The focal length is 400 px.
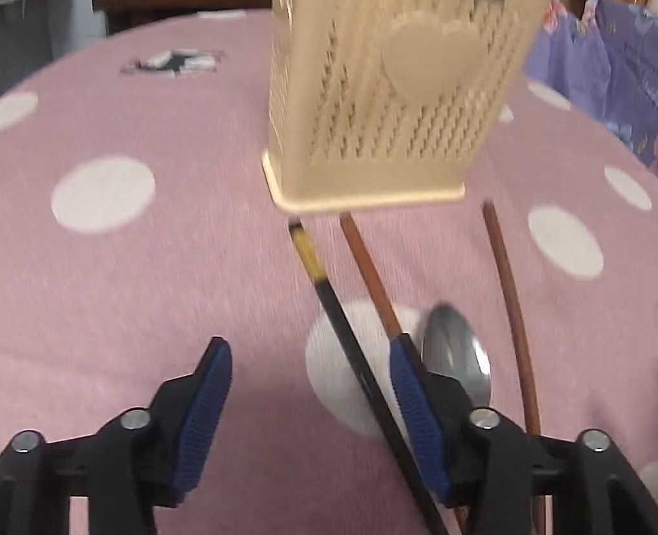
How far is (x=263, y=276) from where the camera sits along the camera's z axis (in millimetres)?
194

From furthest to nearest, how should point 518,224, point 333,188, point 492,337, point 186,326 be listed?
point 518,224 > point 333,188 > point 492,337 > point 186,326

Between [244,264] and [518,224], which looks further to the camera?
[518,224]

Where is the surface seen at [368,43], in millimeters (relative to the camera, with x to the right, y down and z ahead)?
(18, -96, 150)

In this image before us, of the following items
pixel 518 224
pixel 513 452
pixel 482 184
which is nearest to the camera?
pixel 513 452

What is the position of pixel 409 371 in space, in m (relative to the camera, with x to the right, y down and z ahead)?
(0.021, 0.028, 0.100)

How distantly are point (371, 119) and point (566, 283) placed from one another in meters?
0.16

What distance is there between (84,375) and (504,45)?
25.6 centimetres

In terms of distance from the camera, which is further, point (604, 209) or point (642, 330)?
point (604, 209)

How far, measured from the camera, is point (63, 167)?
8.67 inches

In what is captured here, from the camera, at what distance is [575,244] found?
25.1 centimetres

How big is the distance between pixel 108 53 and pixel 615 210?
55.6cm

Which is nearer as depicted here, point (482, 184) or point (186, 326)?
point (186, 326)

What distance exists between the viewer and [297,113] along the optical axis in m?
0.17

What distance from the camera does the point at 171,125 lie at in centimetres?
26.5

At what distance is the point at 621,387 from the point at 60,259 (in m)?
0.33

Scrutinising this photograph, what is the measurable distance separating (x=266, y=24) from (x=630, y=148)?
859 mm

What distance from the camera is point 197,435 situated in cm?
8.0

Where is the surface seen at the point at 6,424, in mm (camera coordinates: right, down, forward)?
(-138, 72, 117)

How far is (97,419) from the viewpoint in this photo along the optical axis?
133 mm

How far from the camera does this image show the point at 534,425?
159mm

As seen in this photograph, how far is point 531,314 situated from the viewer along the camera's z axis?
20.4 cm

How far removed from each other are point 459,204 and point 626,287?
15.0 cm
